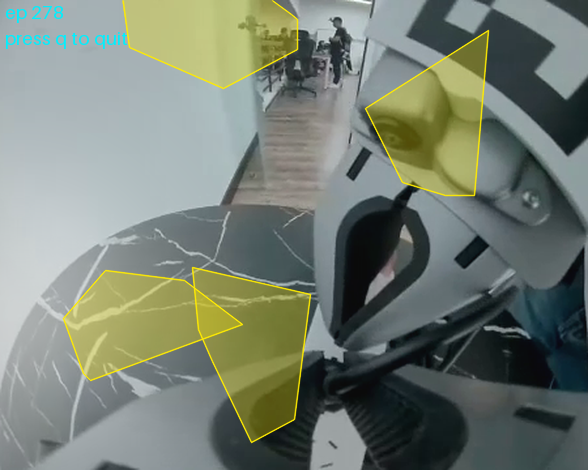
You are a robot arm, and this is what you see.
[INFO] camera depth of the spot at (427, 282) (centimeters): 8.1
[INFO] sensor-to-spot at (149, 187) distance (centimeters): 62.3
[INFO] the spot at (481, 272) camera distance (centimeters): 6.2
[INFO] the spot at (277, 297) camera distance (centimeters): 17.2
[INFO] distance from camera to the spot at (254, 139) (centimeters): 173.5
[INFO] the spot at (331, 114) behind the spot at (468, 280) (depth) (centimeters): 247.6
